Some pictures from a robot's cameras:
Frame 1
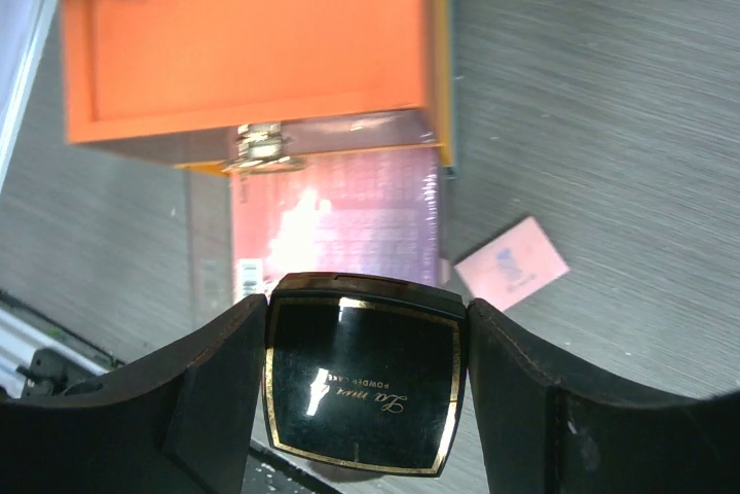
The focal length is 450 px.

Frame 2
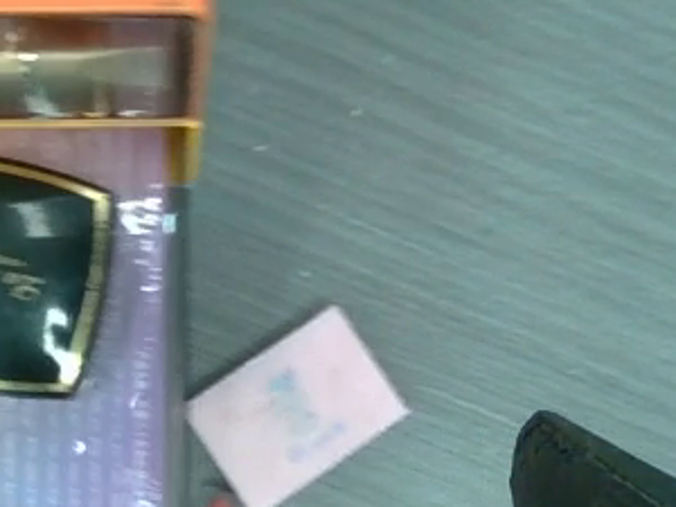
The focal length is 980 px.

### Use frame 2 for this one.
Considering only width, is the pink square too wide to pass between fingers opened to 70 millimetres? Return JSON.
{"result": false}

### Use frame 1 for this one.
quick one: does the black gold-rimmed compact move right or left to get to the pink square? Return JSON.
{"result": "right"}

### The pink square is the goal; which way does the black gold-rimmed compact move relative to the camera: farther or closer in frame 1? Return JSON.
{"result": "farther"}

